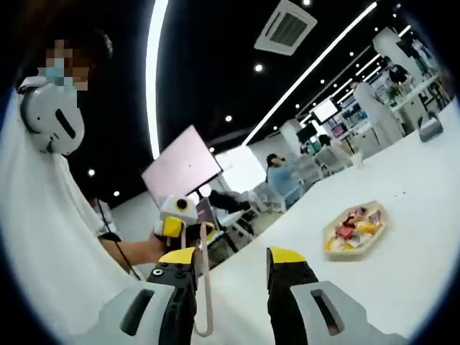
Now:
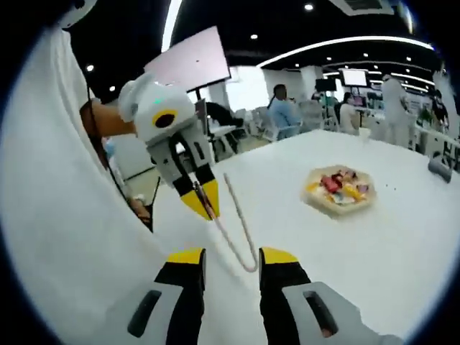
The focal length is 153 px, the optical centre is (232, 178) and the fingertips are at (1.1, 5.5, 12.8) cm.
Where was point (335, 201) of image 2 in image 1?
[353, 246]
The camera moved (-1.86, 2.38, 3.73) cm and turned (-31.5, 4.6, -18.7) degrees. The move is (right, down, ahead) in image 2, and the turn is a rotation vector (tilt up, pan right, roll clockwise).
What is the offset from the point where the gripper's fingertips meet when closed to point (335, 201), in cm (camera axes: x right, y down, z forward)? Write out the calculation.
Match in image 1: (353, 246)
Lens distortion: too large to triangulate
Estimated depth ≈ 28.4 cm
Right of the camera ≈ 23.1 cm
Down from the camera ≈ 5.3 cm
From the fingertips = (right, down, depth) − fingertips = (23.1, 5.3, 28.4) − (1.1, 5.5, 12.8) = (22.0, -0.2, 15.6) cm
Would closing now pinch that exact spot? no
